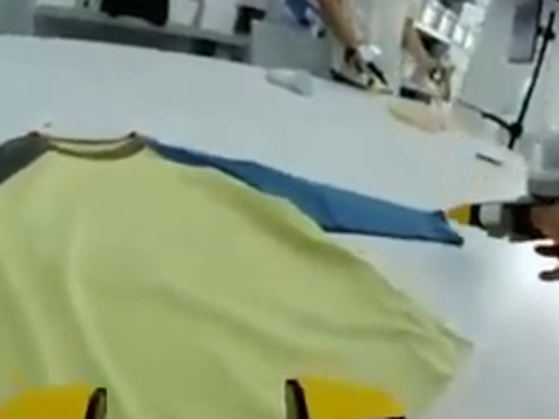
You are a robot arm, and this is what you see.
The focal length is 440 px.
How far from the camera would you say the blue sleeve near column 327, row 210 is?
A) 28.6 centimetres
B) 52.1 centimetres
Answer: B
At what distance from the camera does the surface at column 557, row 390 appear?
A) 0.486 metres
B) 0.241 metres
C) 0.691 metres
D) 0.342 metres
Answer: D
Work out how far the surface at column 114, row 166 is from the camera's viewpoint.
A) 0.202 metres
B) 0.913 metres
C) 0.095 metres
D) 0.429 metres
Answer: D
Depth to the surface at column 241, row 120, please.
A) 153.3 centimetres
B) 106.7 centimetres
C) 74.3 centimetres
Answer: C
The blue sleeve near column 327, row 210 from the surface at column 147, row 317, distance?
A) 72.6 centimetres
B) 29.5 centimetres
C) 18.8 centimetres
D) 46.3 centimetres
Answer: B
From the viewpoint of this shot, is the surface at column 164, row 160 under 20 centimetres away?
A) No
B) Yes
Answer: A
